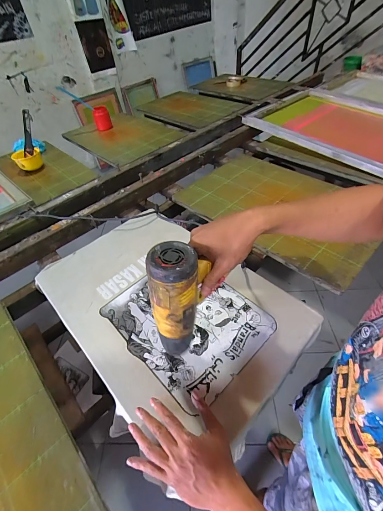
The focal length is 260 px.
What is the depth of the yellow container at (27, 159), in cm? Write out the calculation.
Edge pixels: (11, 159), (42, 159)
Real span ≈ 13.6 cm
Span in the image = 42 - 11 = 31 px
Distance from the camera = focal length · real span / span in the image = 260 · 13.6 / 31 = 114.1 cm
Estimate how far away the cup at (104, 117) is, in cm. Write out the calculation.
Edge pixels: (98, 106), (105, 131)
Real span ≈ 13.4 cm
Span in the image = √((105 - 98)² + (131 - 106)²) = 26 px
Distance from the camera = focal length · real span / span in the image = 260 · 13.4 / 26 = 134.0 cm
